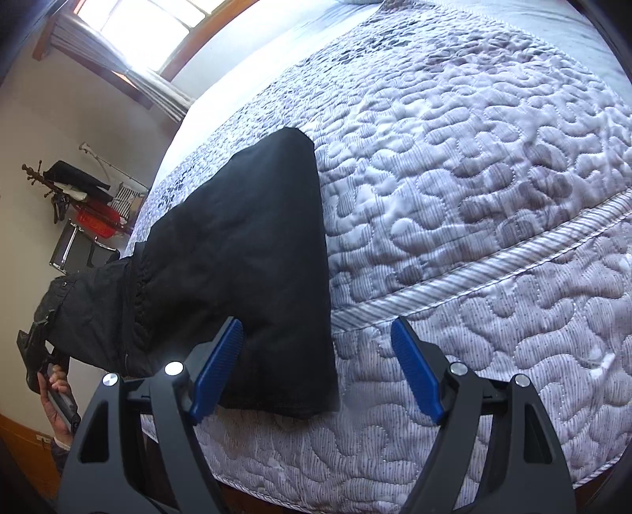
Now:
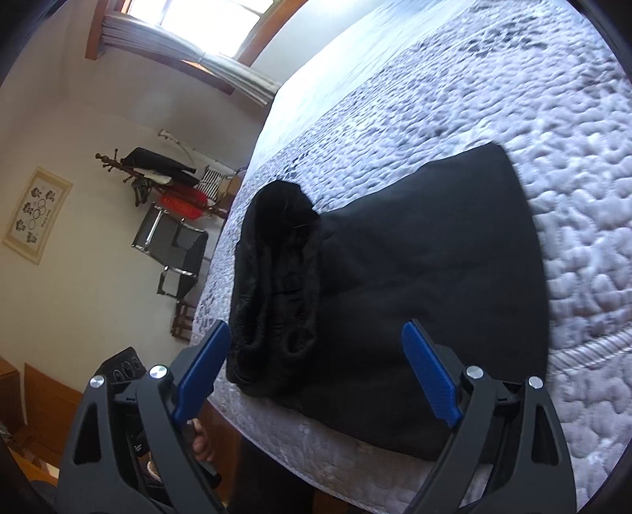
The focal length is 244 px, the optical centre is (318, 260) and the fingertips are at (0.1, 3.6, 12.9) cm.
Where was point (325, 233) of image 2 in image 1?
[167, 223]
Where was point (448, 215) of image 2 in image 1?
[232, 189]
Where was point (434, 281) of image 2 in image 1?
[213, 240]
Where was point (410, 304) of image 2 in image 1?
[198, 262]
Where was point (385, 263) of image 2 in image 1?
[191, 235]
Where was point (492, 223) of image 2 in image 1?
[258, 187]
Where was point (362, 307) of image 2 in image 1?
[173, 272]
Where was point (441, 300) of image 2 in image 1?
[215, 254]
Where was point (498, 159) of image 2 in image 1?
[285, 140]
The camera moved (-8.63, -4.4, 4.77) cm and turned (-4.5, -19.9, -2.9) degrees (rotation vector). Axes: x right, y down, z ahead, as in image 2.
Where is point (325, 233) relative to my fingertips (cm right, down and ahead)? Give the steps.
Match in image 1: (167, 223)
Lens distortion: too large to triangulate
Estimated depth ≈ 22.6 cm
Right of the camera = (x - centre x) · depth / focal length = (325 - 318) · 22.6 / 244 = 0.6 cm
Down from the camera = (y - centre y) · depth / focal length = (233 - 260) · 22.6 / 244 = -2.5 cm
From the fingertips = (right, down, depth) - fingertips = (0.6, -2.5, 22.6) - (0.1, 3.6, 12.9) = (0.5, -6.1, 9.7) cm
Between the fingers? no
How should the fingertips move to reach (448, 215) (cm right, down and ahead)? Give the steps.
Match in image 1: (232, 189)
Lens distortion: too large to triangulate
Estimated depth ≈ 14.0 cm
Right of the camera ≈ 8.5 cm
Down from the camera ≈ -2.9 cm
From the fingertips = (right, down, depth) - fingertips = (8.5, -2.9, 14.0) - (0.1, 3.6, 12.9) = (8.4, -6.5, 1.1) cm
Between the fingers? no
